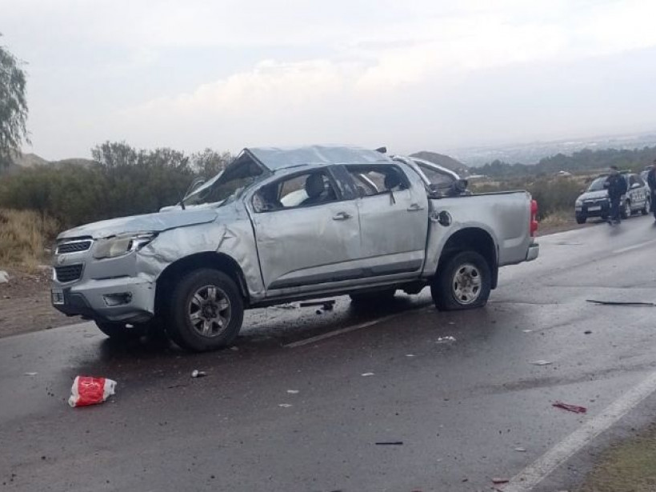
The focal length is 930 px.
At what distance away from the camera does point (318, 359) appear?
8739mm

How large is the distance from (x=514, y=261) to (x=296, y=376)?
4.57 m

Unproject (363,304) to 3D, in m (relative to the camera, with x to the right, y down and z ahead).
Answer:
(0.46, 0.76, 12.16)

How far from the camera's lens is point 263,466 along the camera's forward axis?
5601 mm

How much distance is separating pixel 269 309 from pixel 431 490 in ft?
23.6

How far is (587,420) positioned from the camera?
6.29 meters

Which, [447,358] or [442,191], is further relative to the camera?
[442,191]

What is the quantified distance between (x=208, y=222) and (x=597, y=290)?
5935mm

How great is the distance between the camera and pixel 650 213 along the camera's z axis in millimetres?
33781

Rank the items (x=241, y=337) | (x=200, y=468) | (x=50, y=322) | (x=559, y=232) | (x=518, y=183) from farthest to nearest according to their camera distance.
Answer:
(x=518, y=183) → (x=559, y=232) → (x=50, y=322) → (x=241, y=337) → (x=200, y=468)

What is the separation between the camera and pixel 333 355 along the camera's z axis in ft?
29.1

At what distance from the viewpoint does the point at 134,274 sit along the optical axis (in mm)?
8696

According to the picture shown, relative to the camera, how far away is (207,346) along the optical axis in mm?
9087

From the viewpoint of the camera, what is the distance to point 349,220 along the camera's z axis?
9.98 metres

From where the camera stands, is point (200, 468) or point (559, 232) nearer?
point (200, 468)

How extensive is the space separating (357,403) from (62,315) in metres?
6.86

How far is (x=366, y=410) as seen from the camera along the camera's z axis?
6800 millimetres

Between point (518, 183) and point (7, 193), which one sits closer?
point (7, 193)

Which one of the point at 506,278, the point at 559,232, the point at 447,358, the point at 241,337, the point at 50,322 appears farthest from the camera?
the point at 559,232

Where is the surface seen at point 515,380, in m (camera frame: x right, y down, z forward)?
(1.53, 1.10, 7.57)

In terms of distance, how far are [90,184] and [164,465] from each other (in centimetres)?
2263

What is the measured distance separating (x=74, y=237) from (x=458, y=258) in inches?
178

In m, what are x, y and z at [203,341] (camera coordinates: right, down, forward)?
(-1.20, 0.92, 9.06)
